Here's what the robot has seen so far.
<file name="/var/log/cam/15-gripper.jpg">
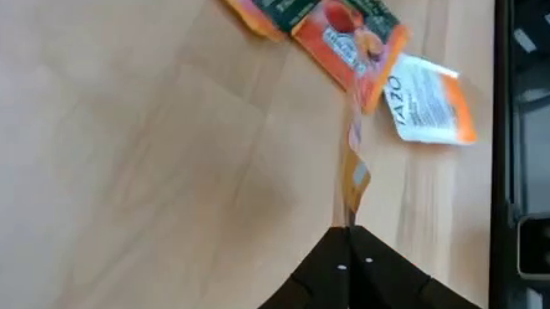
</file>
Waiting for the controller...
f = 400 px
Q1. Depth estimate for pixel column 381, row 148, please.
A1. The distance from the camera to pixel column 381, row 148 is 22.2 centimetres.

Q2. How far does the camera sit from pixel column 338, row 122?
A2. Seen from the camera, pixel column 338, row 122 lies at a depth of 20.9 centimetres.

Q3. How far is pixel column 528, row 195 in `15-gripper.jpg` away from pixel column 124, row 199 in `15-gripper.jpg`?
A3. distance from pixel column 528, row 195 in `15-gripper.jpg` to pixel column 124, row 199 in `15-gripper.jpg` is roughly 29.3 centimetres

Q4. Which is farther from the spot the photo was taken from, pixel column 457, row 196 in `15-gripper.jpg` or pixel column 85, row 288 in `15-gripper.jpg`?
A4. Comparing pixel column 85, row 288 in `15-gripper.jpg` and pixel column 457, row 196 in `15-gripper.jpg`, the more distant object is pixel column 457, row 196 in `15-gripper.jpg`.

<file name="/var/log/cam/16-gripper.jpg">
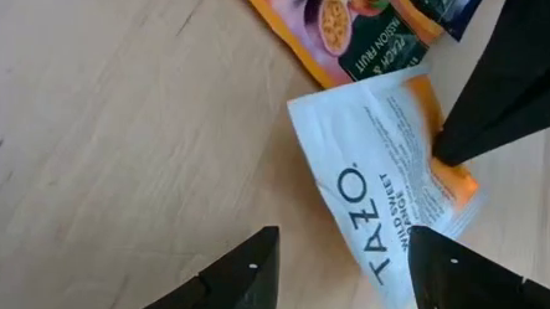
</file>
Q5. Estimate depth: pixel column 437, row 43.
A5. Pixel column 437, row 43 appears at a camera distance of 17.0 centimetres.

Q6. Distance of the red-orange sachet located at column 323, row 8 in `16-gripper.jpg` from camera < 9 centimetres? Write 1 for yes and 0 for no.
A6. 0

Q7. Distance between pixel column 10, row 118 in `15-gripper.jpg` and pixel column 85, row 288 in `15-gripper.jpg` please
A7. The vector from pixel column 10, row 118 in `15-gripper.jpg` to pixel column 85, row 288 in `15-gripper.jpg` has a length of 5.7 centimetres.

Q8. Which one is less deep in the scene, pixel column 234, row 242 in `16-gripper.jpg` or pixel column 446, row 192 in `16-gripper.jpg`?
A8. Of pixel column 234, row 242 in `16-gripper.jpg` and pixel column 446, row 192 in `16-gripper.jpg`, the lower depth value goes to pixel column 234, row 242 in `16-gripper.jpg`.

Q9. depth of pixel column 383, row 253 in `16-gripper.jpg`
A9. The picture puts pixel column 383, row 253 in `16-gripper.jpg` at a depth of 11.7 centimetres.

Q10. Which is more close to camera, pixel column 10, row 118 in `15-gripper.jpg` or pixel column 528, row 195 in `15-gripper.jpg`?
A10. Between pixel column 10, row 118 in `15-gripper.jpg` and pixel column 528, row 195 in `15-gripper.jpg`, the one closer to the camera is pixel column 10, row 118 in `15-gripper.jpg`.

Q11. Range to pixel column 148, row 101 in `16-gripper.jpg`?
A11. The range from the camera to pixel column 148, row 101 in `16-gripper.jpg` is 10.7 centimetres.

